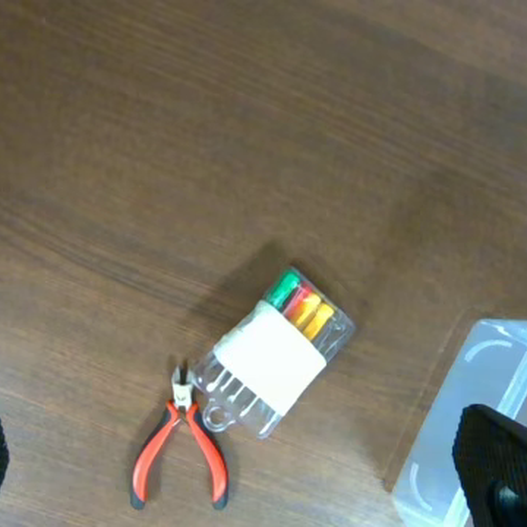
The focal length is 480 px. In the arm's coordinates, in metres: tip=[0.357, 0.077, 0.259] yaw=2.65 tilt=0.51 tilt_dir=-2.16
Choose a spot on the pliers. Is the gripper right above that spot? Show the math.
Pliers: at (182, 403)
Where the gripper would land: (214, 325)
Error right in the picture ~ -0.024 m
Error up in the picture ~ -0.057 m
Picture right, in the arm's axes = (cos(yaw), sin(yaw)) = (cos(2.65), sin(2.65)) = (-0.882, 0.472)
Picture up, in the arm's axes = (-sin(yaw), cos(yaw)) = (-0.472, -0.882)
Move = error right * picture right + error up * picture up = -0.024 * (-0.882, 0.472) + (-0.057) * (-0.472, -0.882) = (0.048, 0.039) m
Goal = tip + move = (0.357, 0.077) + (0.048, 0.039) = (0.405, 0.116) m
Distance to move = sqrt(0.048**2 + 0.039**2) = 0.062 m
Lined up (within 0.02 m)? 0.062 >= 0.02, so no
